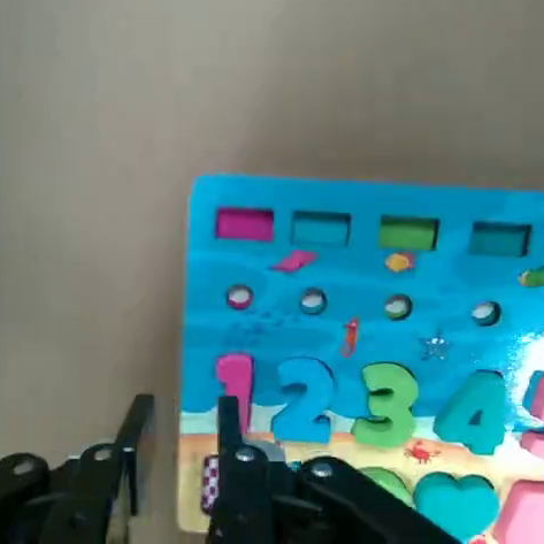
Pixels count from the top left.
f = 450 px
- Which sideways direction should the gripper take to stay clear of the teal heart?
1: left
2: right
- 1
- Looking at this image, if the gripper moves 70mm forward, will the fingertips travel beyond the toy board at pixel (387, 326)?
1: Yes
2: No
- 1
- State whether the gripper appears to the left or right of the toy board at pixel (387, 326) in the photo.
1: left
2: right
- 1
